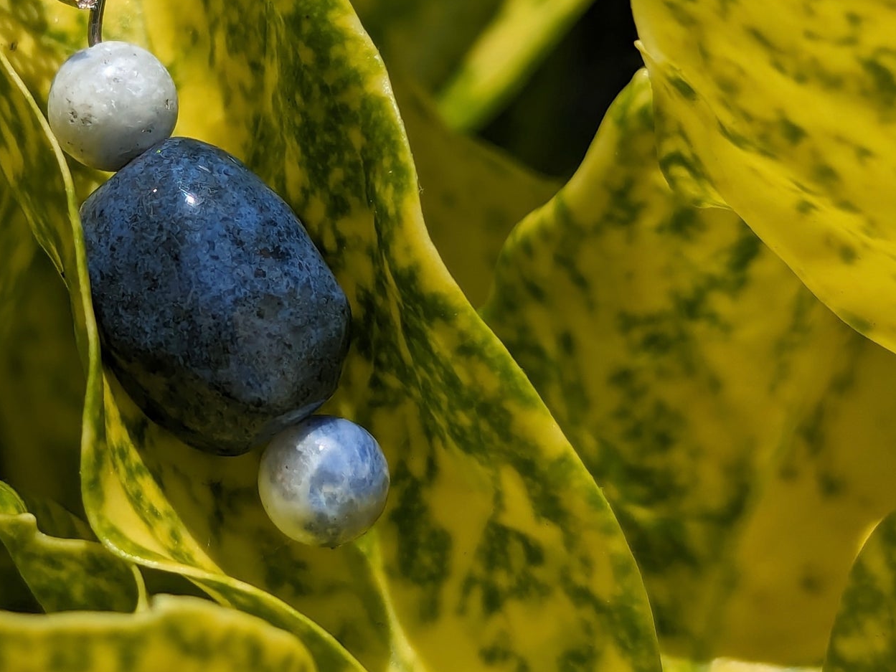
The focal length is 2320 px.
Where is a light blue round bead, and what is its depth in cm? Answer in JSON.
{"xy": [323, 480], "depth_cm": 10.1}
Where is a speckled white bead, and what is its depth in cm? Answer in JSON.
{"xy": [111, 104], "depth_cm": 11.1}
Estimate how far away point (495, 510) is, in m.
0.103
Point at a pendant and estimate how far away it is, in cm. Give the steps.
Position in the image: (214, 297)
Edge pixels: (76, 55), (349, 536)
Span in pixels = √((349 − 76)² + (536 − 55)²) = 553 px
Real span ≈ 2.6 cm
Depth = focal length × real span ÷ span in pixels = 2320 × 2.6 ÷ 553 = 10.9 cm
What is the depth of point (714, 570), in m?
0.110
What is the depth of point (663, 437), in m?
0.109
